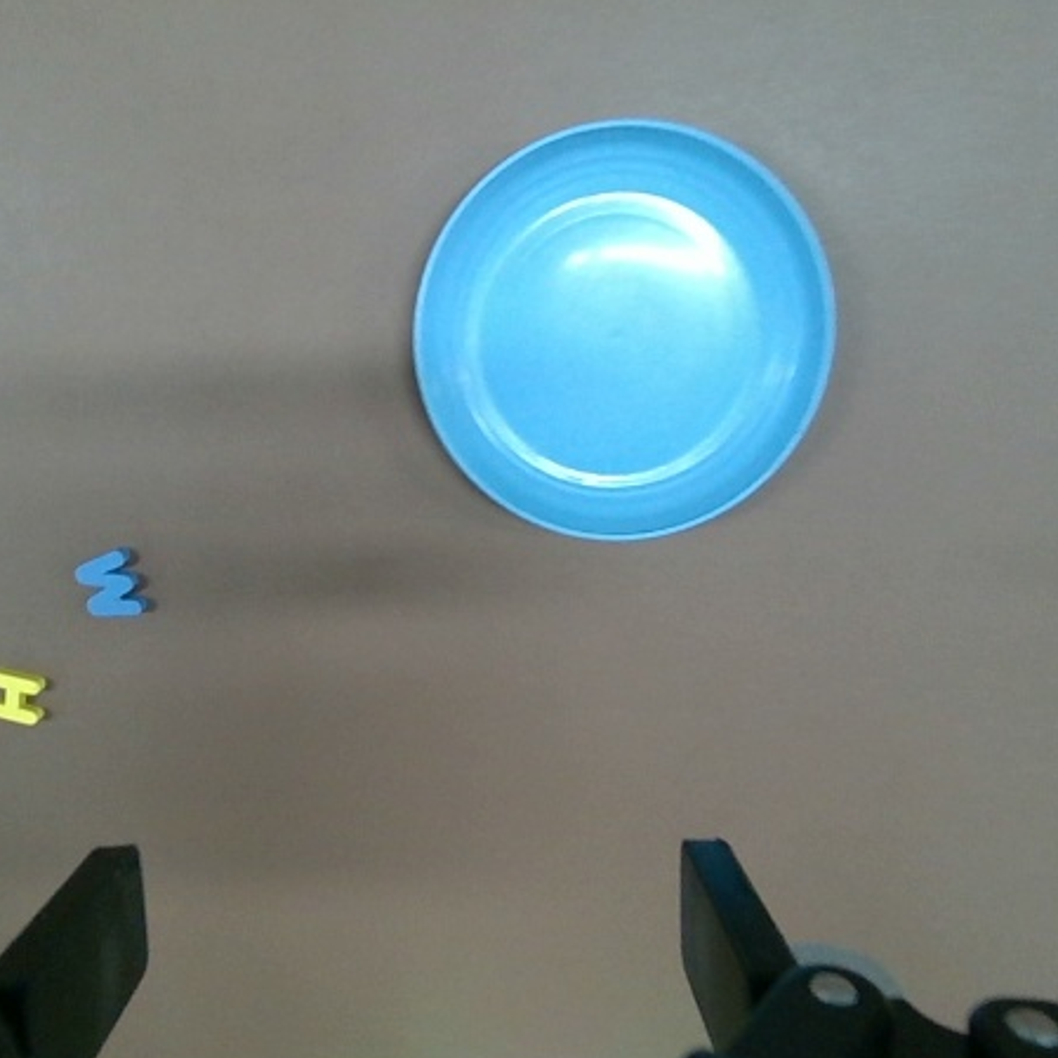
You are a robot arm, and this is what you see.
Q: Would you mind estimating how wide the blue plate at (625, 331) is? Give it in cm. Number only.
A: 19.9
